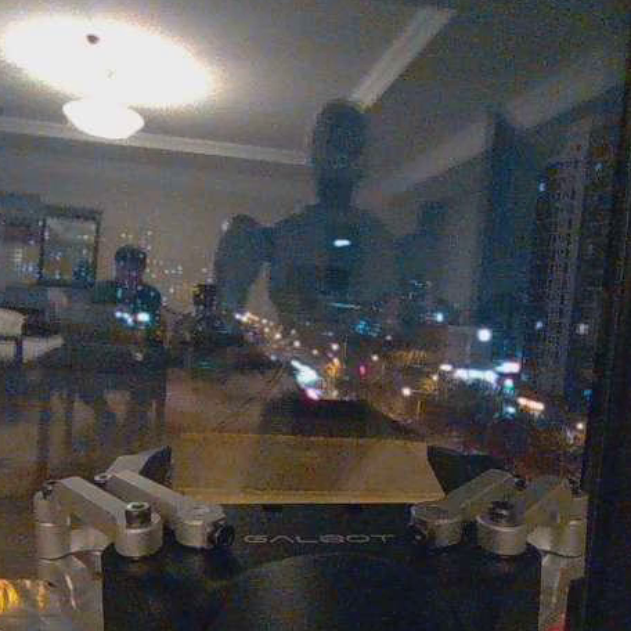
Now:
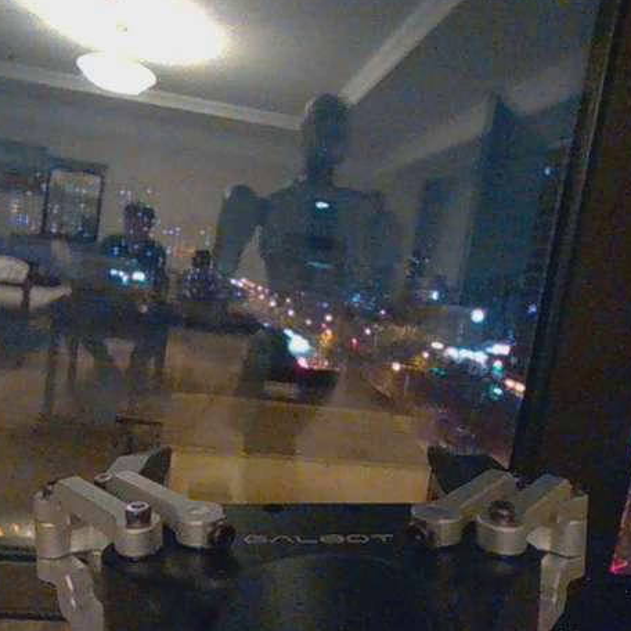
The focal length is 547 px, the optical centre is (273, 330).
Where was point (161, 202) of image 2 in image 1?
[161, 243]
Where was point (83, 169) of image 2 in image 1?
[78, 215]
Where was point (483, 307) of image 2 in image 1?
[489, 326]
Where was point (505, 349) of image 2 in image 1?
[515, 367]
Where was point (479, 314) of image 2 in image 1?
[485, 333]
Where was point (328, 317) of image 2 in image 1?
[334, 346]
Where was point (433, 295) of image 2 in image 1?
[438, 317]
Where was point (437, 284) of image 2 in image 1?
[441, 306]
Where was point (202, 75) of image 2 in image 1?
[191, 114]
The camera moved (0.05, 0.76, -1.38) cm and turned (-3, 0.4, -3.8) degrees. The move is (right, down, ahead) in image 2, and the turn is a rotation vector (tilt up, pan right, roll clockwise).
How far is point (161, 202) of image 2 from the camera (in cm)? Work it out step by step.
Match in image 1: (161, 243)
Lens distortion: small
Without the rotation = (161, 243) rotated by (3, -0.4, 3.8) degrees = (163, 206)
Parallax in y = 206 - 202 = 4 px, too small to triangulate
Estimated depth ≈ 64.9 cm
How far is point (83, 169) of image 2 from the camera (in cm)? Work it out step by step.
Match in image 1: (78, 215)
Lens distortion: small
Without the rotation = (78, 215) rotated by (3, -0.4, 3.8) degrees = (80, 171)
Parallax in x = 80 - 83 = -3 px, too small to triangulate
Estimated depth ≈ 63.5 cm
